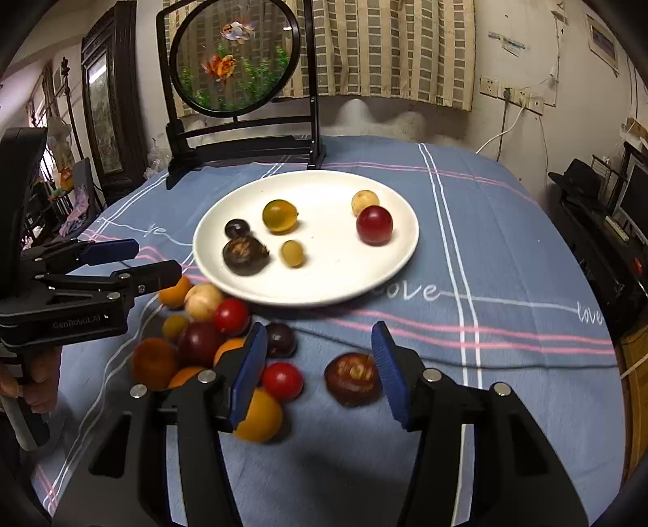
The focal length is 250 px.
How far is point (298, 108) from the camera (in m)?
0.94
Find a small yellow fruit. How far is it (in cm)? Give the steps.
Location: (365, 198)
Edge pixels: (352, 206), (376, 194)
Apparent size = sqrt((376 - 352)^2 + (206 - 194)^2) = 27 px
Physical size: about 3.3 cm
Depth = focal length * physical size / apparent size = 250 * 3.3 / 27 = 30.6 cm
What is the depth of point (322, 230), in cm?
30.0
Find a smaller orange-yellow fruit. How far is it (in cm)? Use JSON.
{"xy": [172, 297], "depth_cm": 21.4}
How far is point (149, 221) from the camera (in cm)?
36.6
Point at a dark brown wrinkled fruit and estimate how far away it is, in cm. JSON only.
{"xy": [352, 378], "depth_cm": 15.2}
